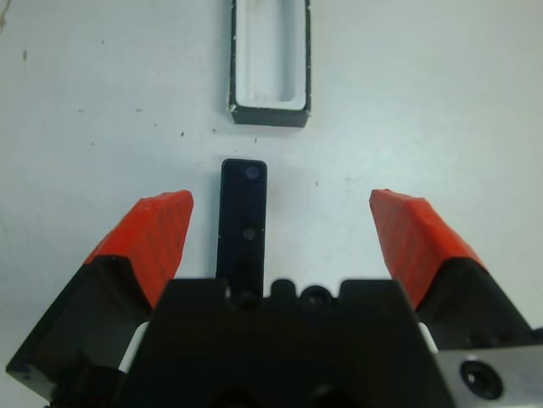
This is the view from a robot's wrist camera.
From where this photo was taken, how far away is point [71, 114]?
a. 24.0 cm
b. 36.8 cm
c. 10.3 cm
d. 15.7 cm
d. 15.7 cm
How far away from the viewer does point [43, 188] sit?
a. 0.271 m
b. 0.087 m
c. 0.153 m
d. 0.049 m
c. 0.153 m
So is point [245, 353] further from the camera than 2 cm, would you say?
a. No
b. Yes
b. Yes
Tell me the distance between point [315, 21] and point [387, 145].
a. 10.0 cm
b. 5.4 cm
a. 10.0 cm
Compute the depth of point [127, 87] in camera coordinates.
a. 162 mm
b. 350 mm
a. 162 mm
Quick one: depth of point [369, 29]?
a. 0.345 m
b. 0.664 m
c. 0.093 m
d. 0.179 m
d. 0.179 m
